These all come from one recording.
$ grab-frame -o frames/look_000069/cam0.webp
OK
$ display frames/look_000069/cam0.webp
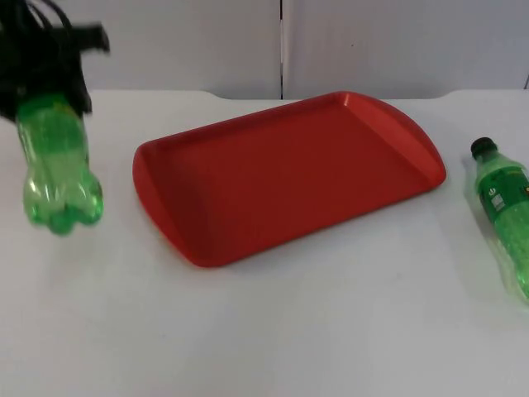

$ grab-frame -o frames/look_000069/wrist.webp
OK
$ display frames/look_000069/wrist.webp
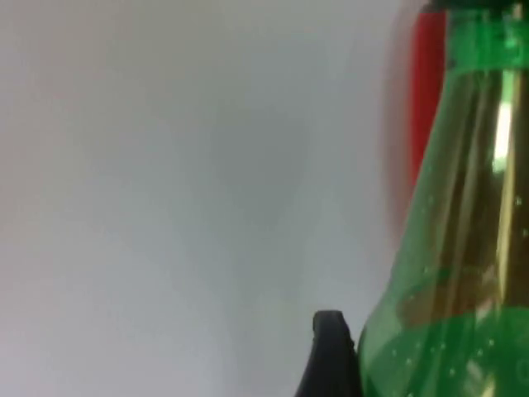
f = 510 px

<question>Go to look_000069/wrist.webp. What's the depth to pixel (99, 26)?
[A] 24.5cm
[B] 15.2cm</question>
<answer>A</answer>
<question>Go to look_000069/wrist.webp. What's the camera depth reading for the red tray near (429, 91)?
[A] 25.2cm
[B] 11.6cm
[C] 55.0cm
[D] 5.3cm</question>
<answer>A</answer>
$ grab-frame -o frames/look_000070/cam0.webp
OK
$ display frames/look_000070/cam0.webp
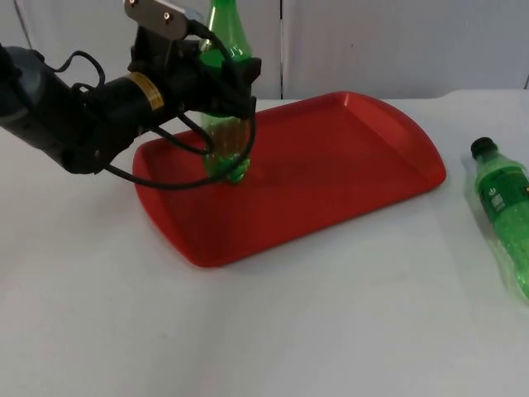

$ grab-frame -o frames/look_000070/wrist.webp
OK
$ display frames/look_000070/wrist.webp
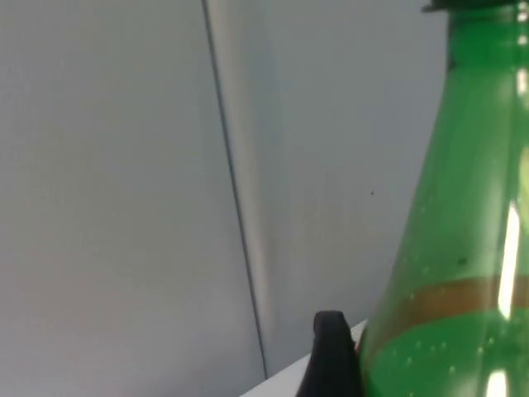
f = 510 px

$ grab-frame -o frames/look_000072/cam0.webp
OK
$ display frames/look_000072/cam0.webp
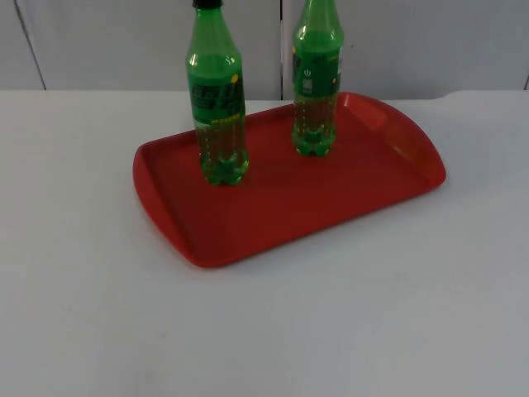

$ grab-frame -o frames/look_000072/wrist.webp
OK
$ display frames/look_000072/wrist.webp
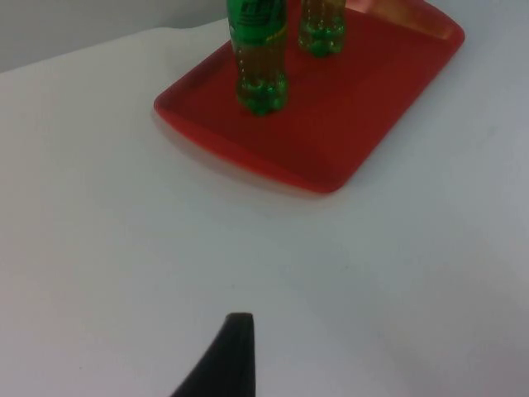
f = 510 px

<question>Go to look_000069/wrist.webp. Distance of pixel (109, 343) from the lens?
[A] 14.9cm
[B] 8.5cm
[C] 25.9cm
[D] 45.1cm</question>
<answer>C</answer>
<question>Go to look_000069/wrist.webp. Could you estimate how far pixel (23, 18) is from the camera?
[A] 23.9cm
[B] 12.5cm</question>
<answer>A</answer>
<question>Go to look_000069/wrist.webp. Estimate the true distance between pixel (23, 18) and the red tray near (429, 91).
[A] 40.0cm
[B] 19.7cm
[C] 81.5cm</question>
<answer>B</answer>
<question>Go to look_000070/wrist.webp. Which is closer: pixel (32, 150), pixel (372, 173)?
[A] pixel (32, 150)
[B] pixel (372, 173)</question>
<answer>A</answer>
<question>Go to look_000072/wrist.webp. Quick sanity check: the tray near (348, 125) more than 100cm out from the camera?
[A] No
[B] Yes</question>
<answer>A</answer>
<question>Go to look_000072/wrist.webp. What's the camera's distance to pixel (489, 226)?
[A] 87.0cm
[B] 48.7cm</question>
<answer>B</answer>
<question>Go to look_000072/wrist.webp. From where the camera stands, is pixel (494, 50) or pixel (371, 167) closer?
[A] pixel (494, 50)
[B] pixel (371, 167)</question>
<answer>B</answer>
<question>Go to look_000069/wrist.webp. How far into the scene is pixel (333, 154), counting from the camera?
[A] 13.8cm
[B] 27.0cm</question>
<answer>B</answer>
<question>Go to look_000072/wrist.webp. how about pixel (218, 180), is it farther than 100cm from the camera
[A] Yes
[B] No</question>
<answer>B</answer>
